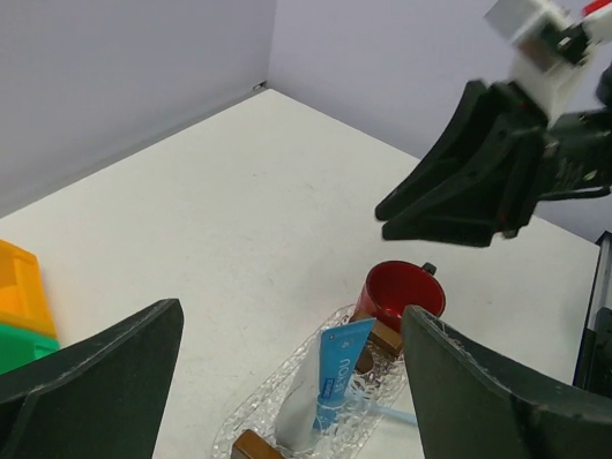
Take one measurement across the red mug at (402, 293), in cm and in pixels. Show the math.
Actual span ≈ 8.8 cm
Edges: (367, 280), (443, 309)
Apparent span = √((443 - 367)² + (309 - 280)²) = 81 px
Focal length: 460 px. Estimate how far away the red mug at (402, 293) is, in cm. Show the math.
Depth = focal length × actual span / apparent span = 460 × 8.8 / 81 = 50.0 cm
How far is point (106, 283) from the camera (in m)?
0.533
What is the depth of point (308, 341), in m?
0.526
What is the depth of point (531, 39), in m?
0.246
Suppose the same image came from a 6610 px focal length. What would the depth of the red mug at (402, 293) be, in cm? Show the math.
Depth = focal length × actual span / apparent span = 6610 × 8.8 / 81 = 718.1 cm
